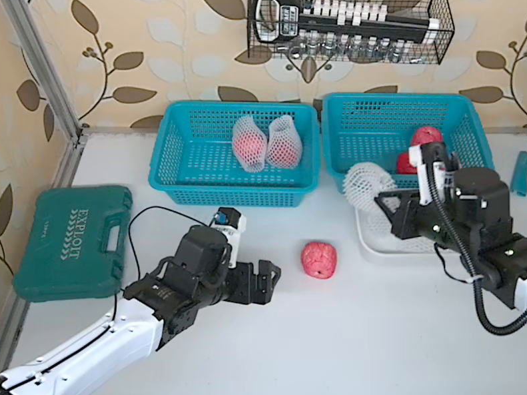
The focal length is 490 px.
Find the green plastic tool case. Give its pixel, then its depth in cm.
(76, 246), 96.5 cm
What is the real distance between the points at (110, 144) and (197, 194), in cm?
33.8
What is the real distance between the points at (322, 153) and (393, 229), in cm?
35.7
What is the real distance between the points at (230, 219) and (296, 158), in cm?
39.2
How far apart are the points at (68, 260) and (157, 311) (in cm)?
44.3
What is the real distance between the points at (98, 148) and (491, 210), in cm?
94.7
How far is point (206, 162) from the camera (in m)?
1.170
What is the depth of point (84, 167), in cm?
118.4
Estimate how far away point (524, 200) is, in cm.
109.0
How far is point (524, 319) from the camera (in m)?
0.539
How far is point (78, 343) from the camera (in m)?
0.512
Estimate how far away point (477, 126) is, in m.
1.101
